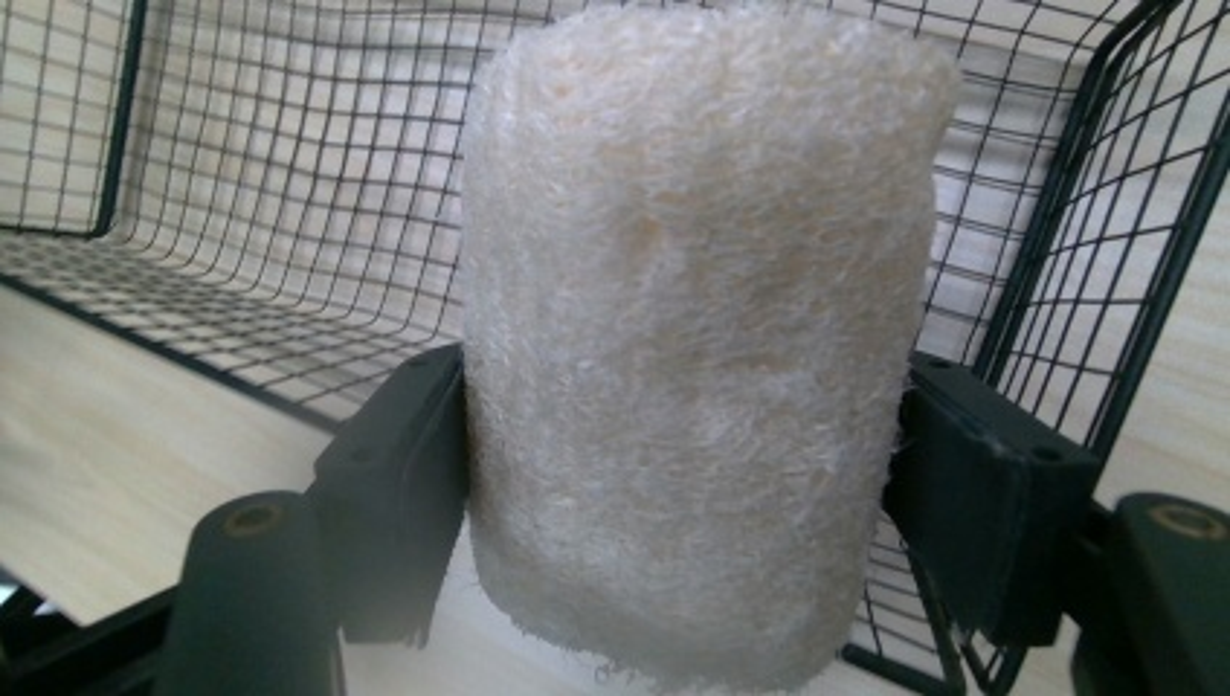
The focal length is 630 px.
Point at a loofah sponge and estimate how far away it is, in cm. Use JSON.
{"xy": [703, 143], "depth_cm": 5.9}
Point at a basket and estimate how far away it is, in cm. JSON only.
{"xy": [233, 160], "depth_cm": 26.7}
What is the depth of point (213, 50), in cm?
26.8
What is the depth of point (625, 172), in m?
0.06
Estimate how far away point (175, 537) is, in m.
0.29
